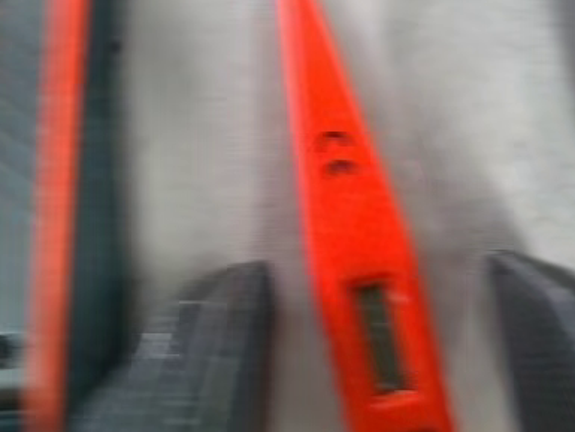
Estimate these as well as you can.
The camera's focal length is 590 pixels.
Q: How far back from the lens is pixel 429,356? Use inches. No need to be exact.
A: approximately 4 in
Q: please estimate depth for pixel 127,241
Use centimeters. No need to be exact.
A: approximately 10 cm
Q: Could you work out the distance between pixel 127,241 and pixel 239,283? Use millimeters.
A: approximately 20 mm
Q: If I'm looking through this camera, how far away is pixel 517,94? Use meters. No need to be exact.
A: approximately 0.11 m
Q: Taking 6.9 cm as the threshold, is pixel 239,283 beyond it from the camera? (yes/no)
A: yes
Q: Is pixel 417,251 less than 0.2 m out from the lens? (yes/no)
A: yes
